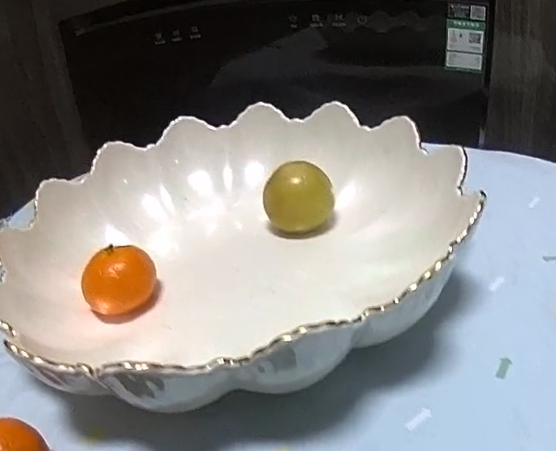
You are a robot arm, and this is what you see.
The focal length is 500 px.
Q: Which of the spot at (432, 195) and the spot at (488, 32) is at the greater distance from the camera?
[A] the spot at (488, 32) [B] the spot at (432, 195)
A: A
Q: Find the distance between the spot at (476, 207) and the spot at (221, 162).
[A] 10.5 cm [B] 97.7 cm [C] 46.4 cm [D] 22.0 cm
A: D
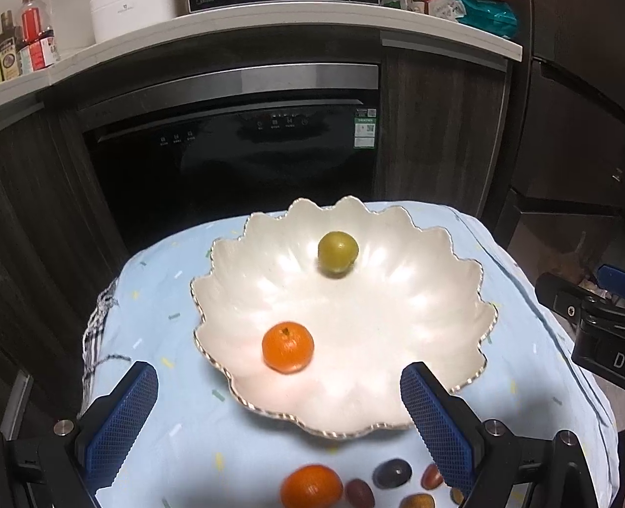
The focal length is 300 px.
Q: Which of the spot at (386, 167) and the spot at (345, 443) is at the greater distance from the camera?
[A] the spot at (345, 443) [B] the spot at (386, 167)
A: B
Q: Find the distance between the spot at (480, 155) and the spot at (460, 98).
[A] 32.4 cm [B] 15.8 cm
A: B
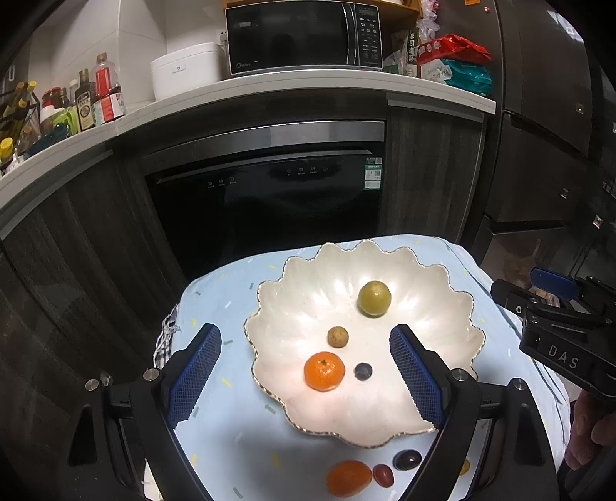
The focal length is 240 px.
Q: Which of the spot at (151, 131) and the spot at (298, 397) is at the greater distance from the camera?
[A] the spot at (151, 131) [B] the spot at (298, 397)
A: A
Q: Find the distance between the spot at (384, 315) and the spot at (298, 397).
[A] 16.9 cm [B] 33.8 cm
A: A
